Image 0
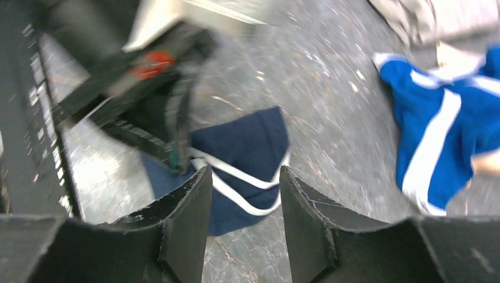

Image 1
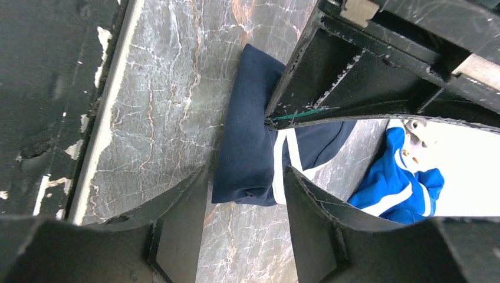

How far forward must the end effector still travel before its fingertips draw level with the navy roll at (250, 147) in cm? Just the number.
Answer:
1.5
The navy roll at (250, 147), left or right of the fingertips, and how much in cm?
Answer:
right by 0.3
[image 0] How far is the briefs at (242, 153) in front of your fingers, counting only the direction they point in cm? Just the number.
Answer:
7.4
